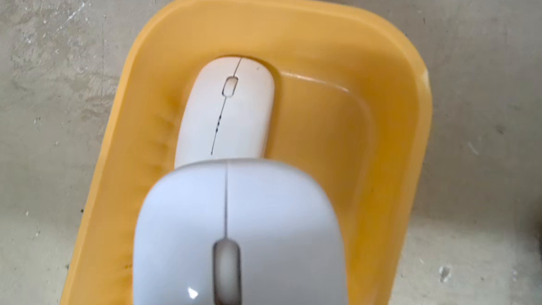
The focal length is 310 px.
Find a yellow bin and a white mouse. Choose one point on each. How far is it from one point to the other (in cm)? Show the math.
Yellow bin: at (353, 97), depth ≈ 20.8 cm
White mouse: at (226, 118), depth ≈ 20.0 cm
Difference across the image ≈ 8.6 cm
Depth difference = 20.8 − 20.0 = 0.8 cm
Total distance = √(difference across the image² + depth difference²) = √(8.6² + 0.8²) = 8.6 cm
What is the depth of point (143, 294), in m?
0.077
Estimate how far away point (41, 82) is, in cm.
28.4
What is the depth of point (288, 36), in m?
0.188
